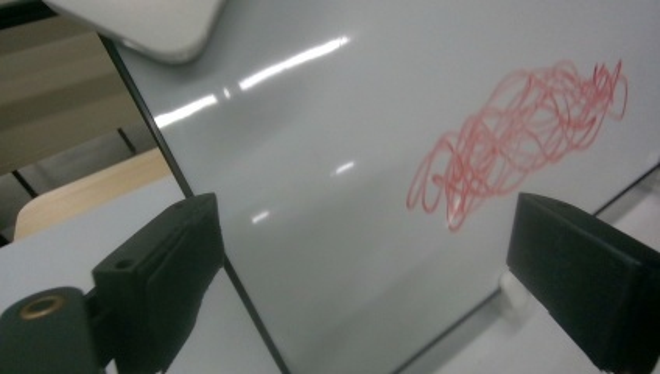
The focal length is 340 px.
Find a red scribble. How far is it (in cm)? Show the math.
Location: (528, 133)
Edge pixels: (490, 96), (536, 169)
Size in pixels = √((536 − 490)² + (169 − 96)²) = 86 px
True size ≈ 5.4 cm
Depth = focal length × true size / size in pixels = 340 × 5.4 / 86 = 21.3 cm
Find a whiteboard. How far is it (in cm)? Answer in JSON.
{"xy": [327, 217], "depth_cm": 15.7}
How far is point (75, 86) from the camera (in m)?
1.098
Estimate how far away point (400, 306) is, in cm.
17.1
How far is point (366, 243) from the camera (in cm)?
16.4
